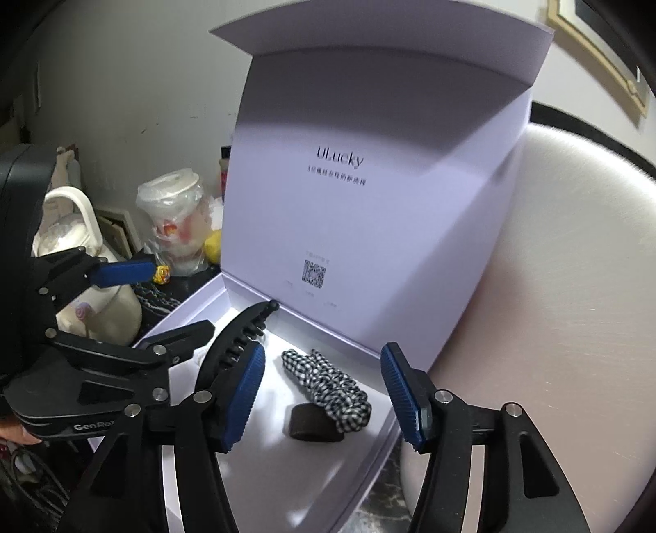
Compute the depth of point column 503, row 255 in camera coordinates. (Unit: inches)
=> about 5 in
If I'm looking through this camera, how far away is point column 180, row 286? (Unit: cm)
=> about 32 cm
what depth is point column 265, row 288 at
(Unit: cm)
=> about 23 cm
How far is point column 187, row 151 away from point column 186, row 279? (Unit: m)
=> about 0.31 m
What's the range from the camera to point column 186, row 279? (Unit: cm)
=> about 33 cm
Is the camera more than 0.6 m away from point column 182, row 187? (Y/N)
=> N
